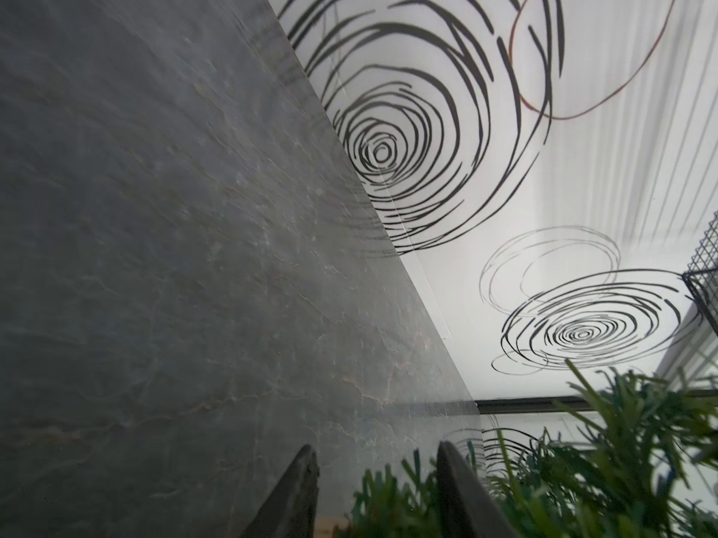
> what is distance of the spot at [301, 240] to the camera
It's 18.1cm away.
> Assess if the spot at [486, 422] is at a larger distance from the camera than the spot at [274, 424].
Yep.
> Who's farther from the camera here, the spot at [162, 222] or the spot at [401, 470]?
The spot at [401, 470] is more distant.
> How far away from the viewer does the spot at [205, 325] sit?
Around 11.4cm.
> Estimate depth: the spot at [37, 242].
That's 7.8cm.
> Q: distance between the spot at [401, 470] and the spot at [274, 424]?
~16.9cm
